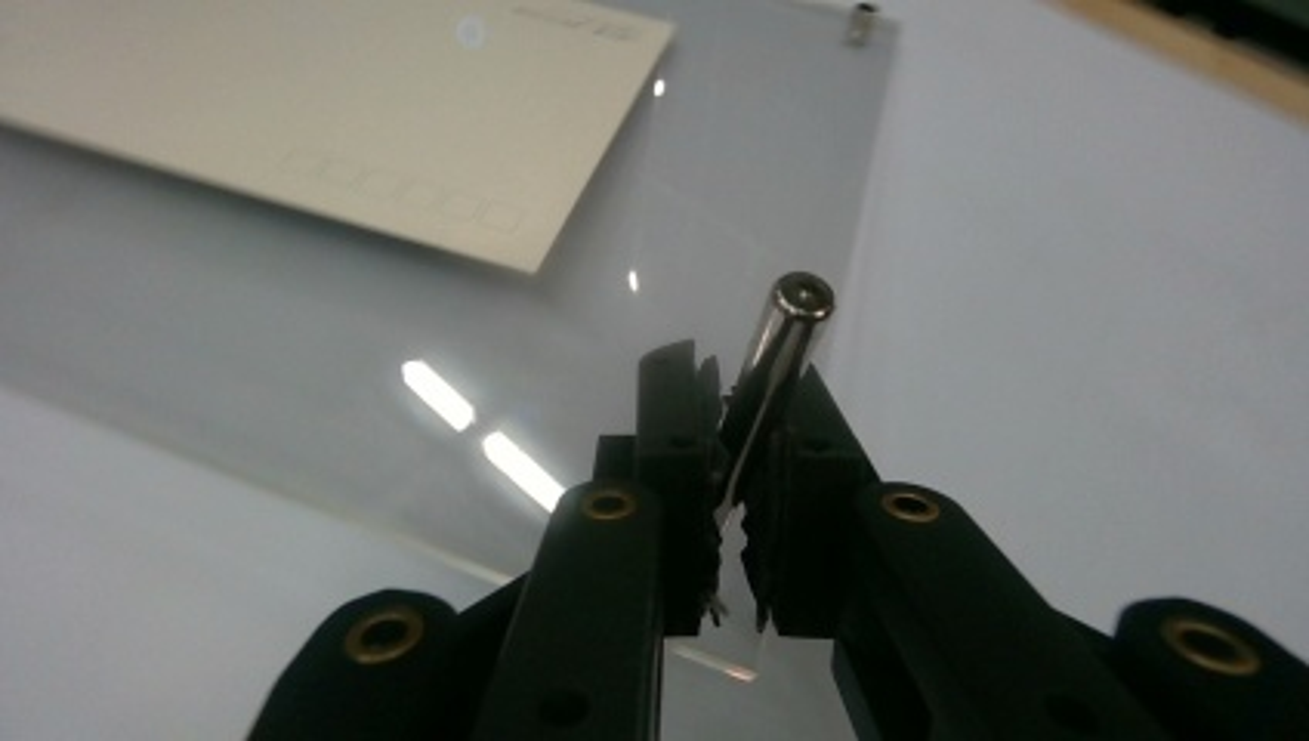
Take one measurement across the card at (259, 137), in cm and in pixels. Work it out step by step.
Actual size ≈ 15.2 cm
Edges: (50, 137), (612, 137)
Apparent size = 612 - 50 = 562 px
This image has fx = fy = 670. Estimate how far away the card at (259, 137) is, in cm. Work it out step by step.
Distance = focal length · actual size / apparent size = 670 · 15.2 / 562 = 18.1 cm
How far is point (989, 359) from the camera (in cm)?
18.0
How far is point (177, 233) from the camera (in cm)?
16.7
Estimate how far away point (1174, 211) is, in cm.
22.2
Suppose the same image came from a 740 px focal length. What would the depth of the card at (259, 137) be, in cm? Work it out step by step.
Distance = focal length · actual size / apparent size = 740 · 15.2 / 562 = 20.0 cm
